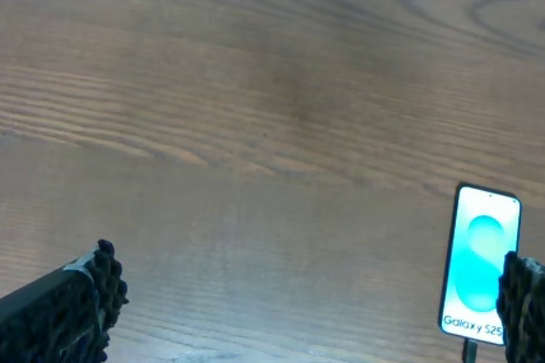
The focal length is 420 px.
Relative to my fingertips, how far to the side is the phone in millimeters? 188 millimeters right
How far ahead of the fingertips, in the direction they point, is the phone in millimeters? about 289 millimeters
